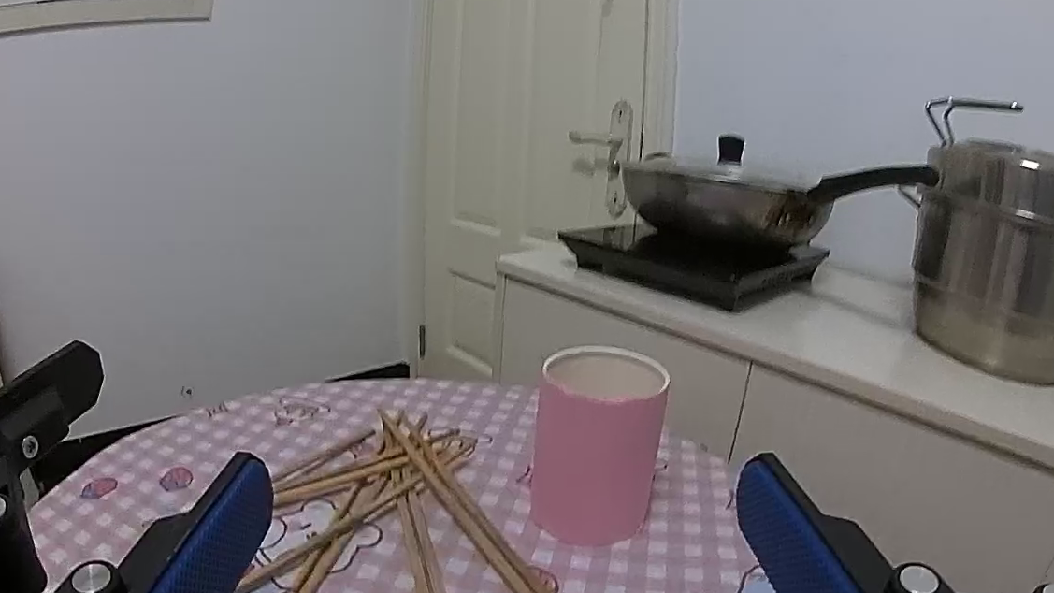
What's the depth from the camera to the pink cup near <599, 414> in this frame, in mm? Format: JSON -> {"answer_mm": 319}
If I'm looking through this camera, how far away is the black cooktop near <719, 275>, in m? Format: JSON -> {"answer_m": 0.631}
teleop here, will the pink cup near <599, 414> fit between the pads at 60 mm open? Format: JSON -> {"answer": false}
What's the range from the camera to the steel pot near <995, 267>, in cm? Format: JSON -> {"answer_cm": 42.8}
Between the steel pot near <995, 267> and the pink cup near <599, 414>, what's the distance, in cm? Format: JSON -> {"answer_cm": 47.0}
